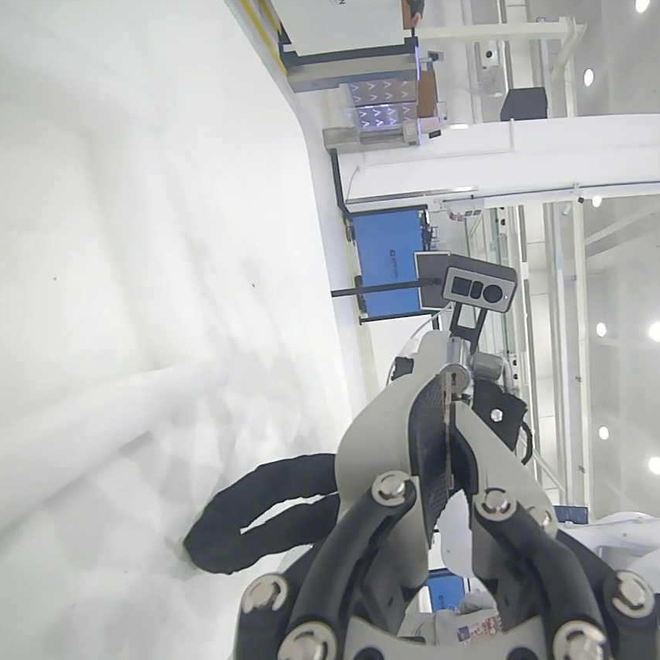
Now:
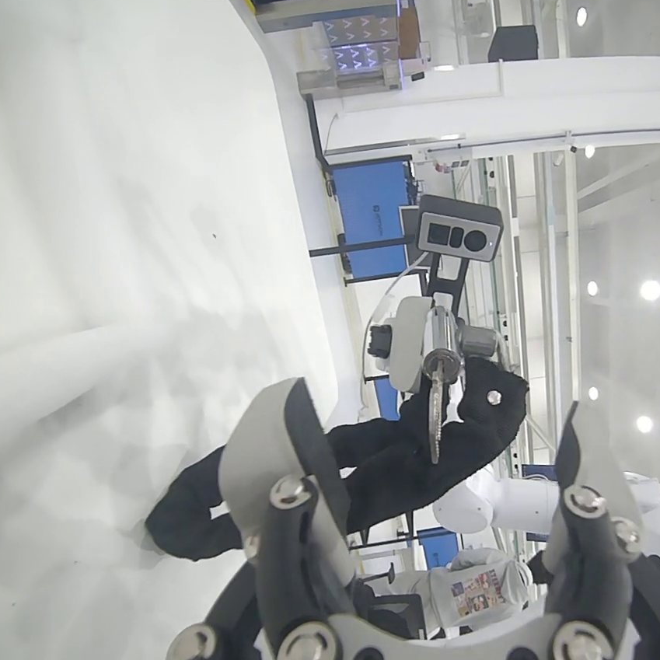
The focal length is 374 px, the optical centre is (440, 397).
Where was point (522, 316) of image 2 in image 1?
[532, 355]
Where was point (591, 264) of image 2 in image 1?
[600, 306]
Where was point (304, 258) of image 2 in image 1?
[327, 300]
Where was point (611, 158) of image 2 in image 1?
[617, 207]
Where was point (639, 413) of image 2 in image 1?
[651, 453]
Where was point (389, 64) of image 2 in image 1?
[409, 123]
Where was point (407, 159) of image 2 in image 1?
[423, 208]
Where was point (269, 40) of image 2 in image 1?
[299, 100]
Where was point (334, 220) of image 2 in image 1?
[352, 263]
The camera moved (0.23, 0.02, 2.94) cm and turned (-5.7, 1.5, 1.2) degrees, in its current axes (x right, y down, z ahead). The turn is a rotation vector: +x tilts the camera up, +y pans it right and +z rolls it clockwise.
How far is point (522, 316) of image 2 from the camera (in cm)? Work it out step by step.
In image 1: (532, 355)
Lens distortion: small
Without the rotation = (532, 355) rotated by (5.7, -1.5, -1.2) degrees = (522, 315)
Parallax in y = 315 - 316 = -1 px, too small to triangulate
Estimated depth: about 582.5 cm
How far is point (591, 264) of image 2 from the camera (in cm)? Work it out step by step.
In image 1: (600, 306)
Lens distortion: small
Without the rotation = (600, 306) rotated by (5.7, -1.5, -1.2) degrees = (591, 263)
Parallax in y = 263 - 264 = -1 px, too small to triangulate
Estimated depth: about 515.5 cm
